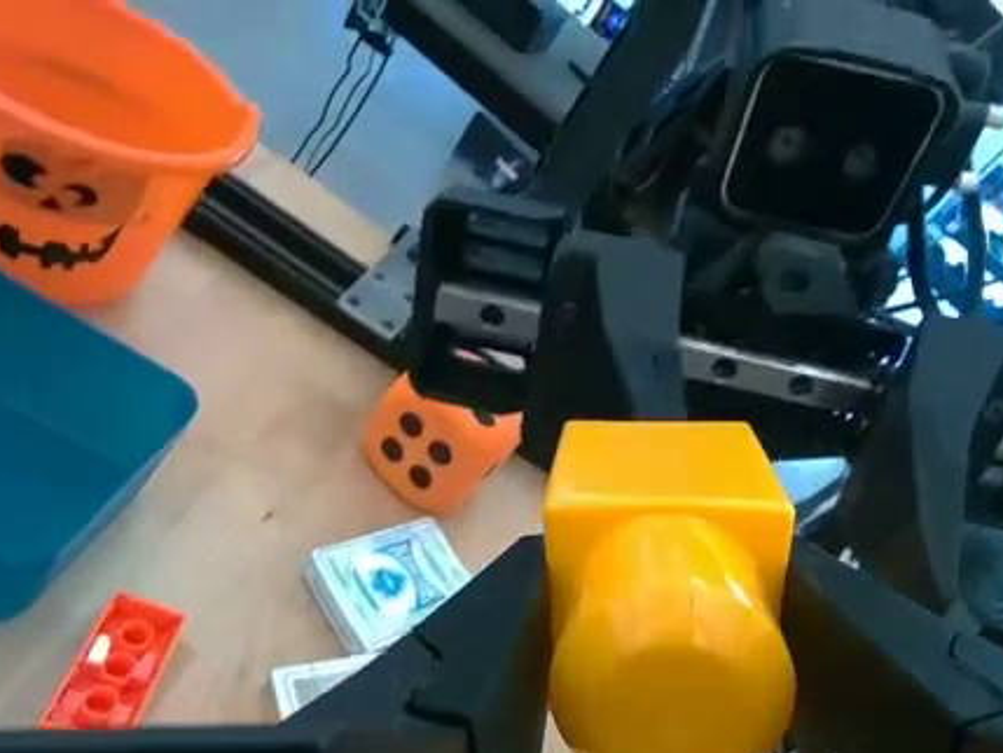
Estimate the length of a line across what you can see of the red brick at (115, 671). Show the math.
True span ≈ 3.4 cm
Endpoints: (78, 653), (156, 692)
Span in the image = √((156 - 78)² + (692 - 653)²) = 87 px
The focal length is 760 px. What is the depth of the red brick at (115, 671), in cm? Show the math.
Depth = focal length · true span / span in the image = 760 · 3.4 / 87 = 29.7 cm
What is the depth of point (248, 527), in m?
0.419
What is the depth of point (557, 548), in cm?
9.3
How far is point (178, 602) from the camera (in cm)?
36.7
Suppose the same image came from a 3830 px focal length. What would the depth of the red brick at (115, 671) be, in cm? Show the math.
Depth = focal length · true span / span in the image = 3830 · 3.4 / 87 = 149.7 cm
